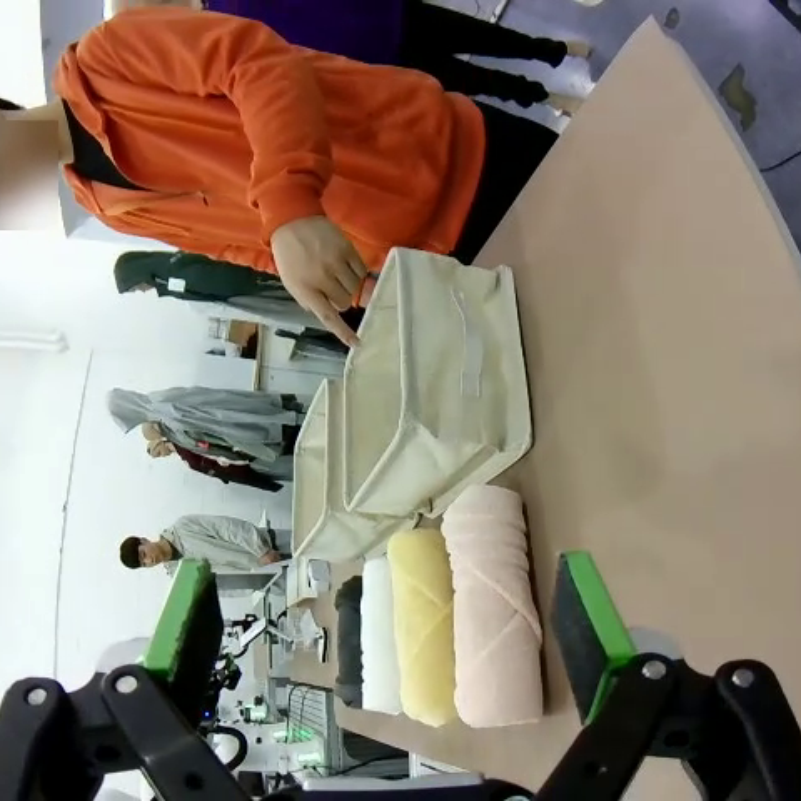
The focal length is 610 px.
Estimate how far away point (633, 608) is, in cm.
39.9
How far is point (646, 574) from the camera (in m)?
0.392
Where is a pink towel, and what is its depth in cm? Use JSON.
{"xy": [498, 624], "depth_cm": 48.9}
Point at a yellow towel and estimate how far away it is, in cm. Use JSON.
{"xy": [423, 596], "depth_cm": 64.6}
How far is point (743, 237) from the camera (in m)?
0.333
